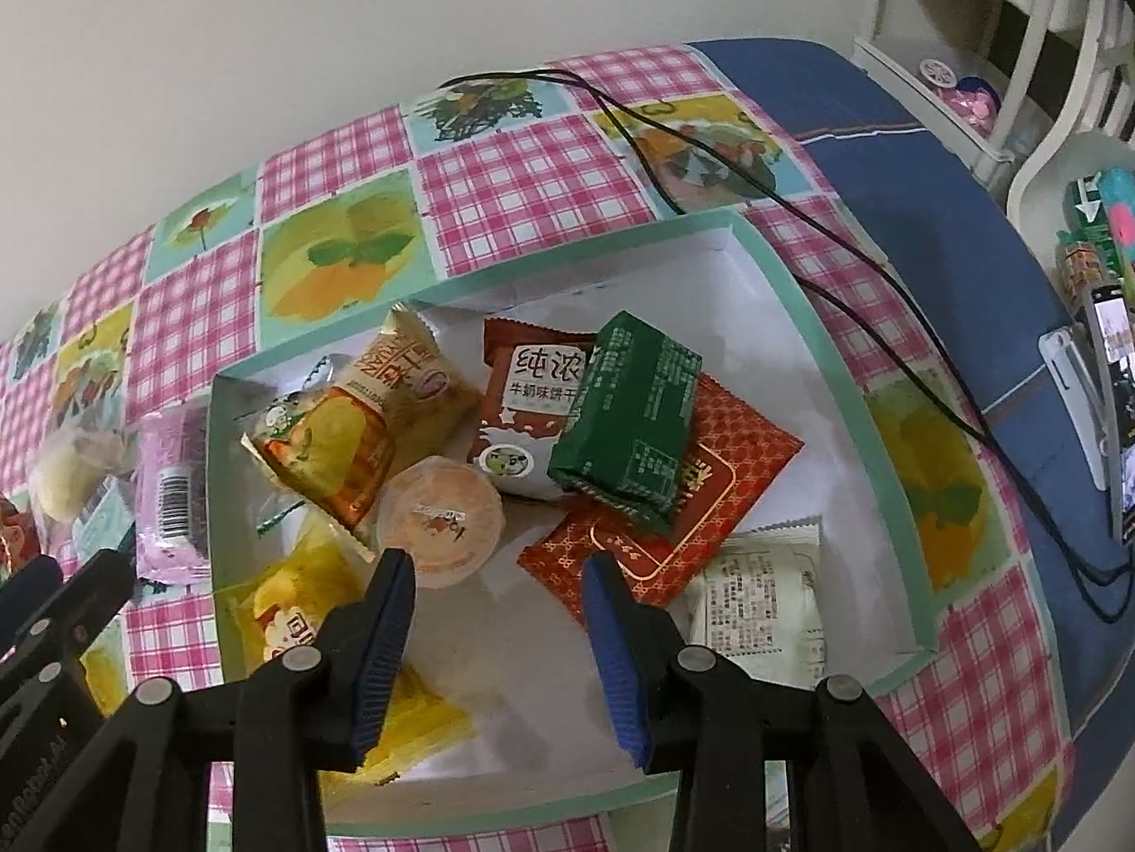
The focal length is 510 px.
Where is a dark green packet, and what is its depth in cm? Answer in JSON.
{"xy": [618, 451], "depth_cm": 16.9}
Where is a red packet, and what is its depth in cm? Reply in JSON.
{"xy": [734, 455], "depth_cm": 18.7}
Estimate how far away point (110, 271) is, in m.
0.356
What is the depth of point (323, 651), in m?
0.080
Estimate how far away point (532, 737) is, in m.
0.175
